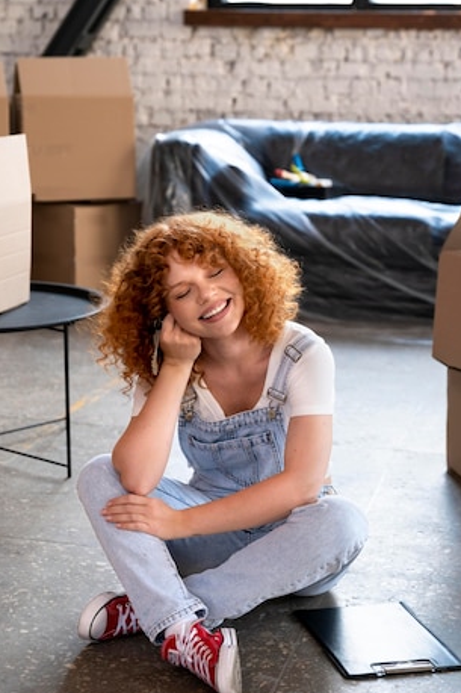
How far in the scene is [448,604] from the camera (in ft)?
7.27

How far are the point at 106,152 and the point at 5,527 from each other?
2.80 meters

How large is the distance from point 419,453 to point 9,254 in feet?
3.89

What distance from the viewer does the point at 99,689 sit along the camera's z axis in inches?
73.7

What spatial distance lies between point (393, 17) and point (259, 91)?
2.35 feet

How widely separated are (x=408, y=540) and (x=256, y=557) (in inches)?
24.9

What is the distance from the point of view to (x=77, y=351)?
4432mm

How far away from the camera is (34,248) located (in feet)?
16.8

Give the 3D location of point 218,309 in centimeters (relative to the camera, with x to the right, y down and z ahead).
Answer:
(-2, -6, 198)

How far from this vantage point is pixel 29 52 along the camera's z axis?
5922mm

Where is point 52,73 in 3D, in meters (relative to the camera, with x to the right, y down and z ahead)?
(-0.75, -1.15, 5.03)

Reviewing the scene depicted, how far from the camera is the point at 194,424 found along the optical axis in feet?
7.00

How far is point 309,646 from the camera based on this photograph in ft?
6.67

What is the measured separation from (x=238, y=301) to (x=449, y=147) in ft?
11.6

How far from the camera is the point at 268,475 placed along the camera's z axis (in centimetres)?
212

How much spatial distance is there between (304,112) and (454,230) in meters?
2.92

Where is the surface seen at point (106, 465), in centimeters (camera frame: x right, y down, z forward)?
(-21, 20, 203)

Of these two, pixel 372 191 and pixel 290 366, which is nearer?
pixel 290 366

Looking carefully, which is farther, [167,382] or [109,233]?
[109,233]

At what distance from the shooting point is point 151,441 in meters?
2.00
